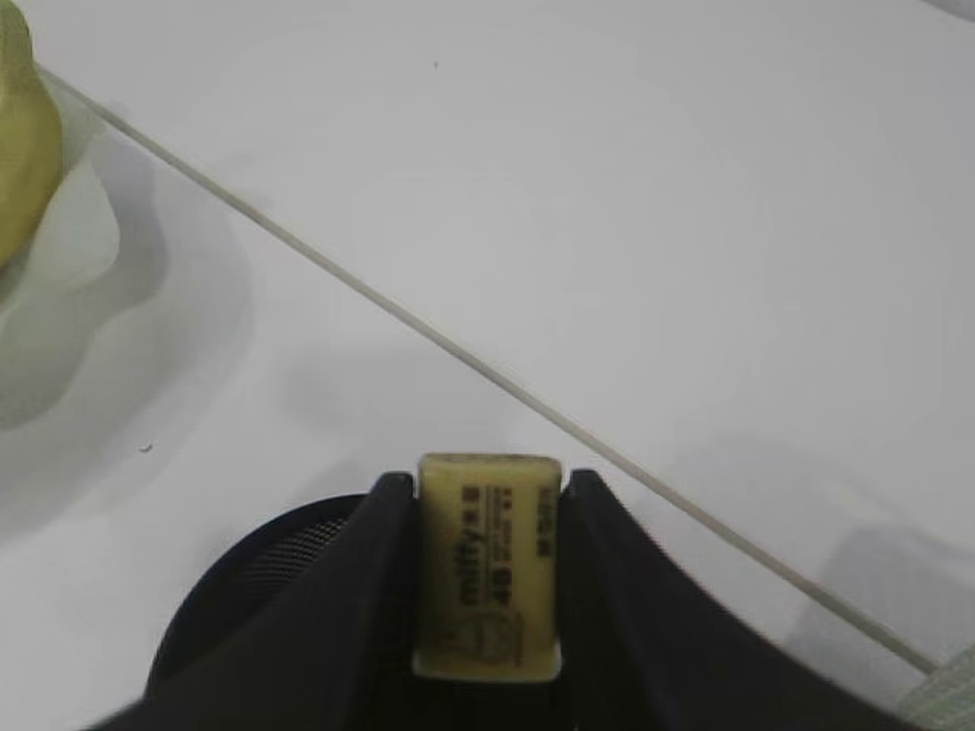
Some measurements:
Operator: At what distance from the camera does the yellow eraser located at (x=488, y=565) appear? (Unit: inches) Tell me briefly.
Robot: From the viewpoint of this photo, the yellow eraser located at (x=488, y=565) is 4 inches away.
Operator: Would a ruler show the yellow eraser located at (x=488, y=565) as wider than 0.35 inches? Reply YES or NO.
Robot: YES
